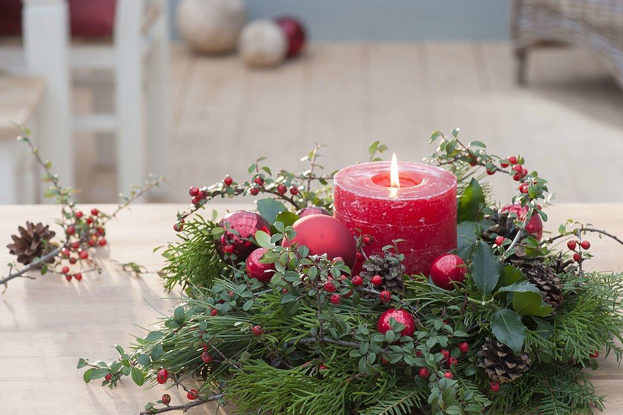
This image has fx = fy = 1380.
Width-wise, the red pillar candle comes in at 10.0cm.
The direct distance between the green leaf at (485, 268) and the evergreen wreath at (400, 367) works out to 10.4cm.
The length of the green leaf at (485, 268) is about 4.2cm.
